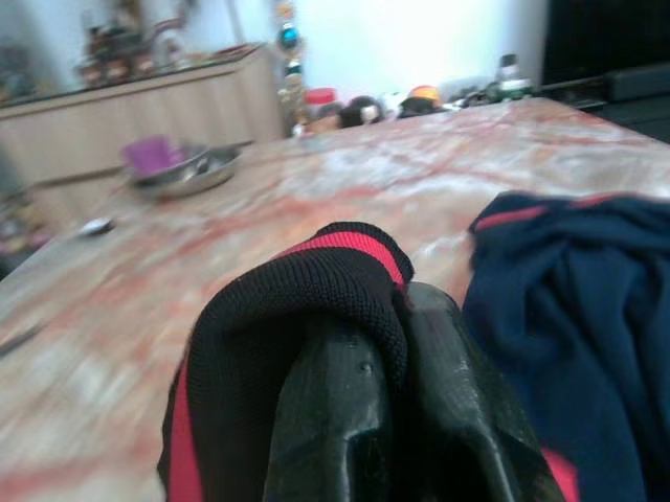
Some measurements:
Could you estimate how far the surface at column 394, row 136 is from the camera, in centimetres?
The surface at column 394, row 136 sits about 78.2 centimetres away.
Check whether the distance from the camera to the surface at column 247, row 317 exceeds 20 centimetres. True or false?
False.
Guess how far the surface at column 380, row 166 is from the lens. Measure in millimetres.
Its depth is about 635 millimetres.
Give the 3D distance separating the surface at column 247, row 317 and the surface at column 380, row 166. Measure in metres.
The distance is about 0.581 metres.
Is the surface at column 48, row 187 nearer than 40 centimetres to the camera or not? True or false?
False.
